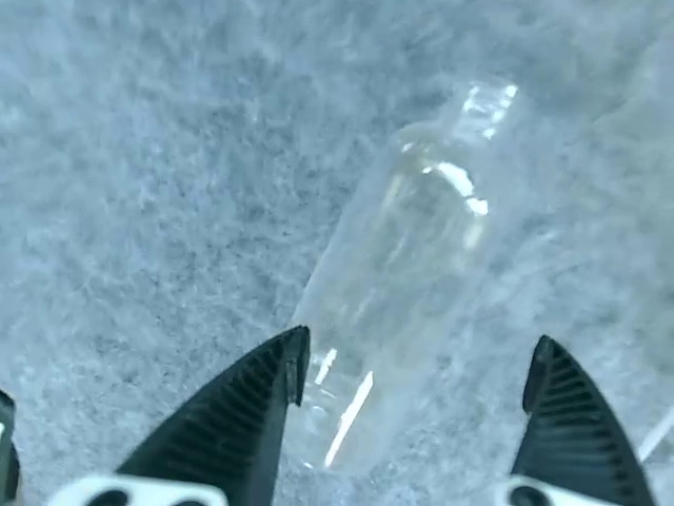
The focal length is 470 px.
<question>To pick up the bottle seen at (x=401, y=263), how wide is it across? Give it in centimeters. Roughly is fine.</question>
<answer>Approx. 5 cm</answer>
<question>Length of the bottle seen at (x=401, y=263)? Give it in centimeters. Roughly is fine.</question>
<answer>Approx. 14 cm</answer>
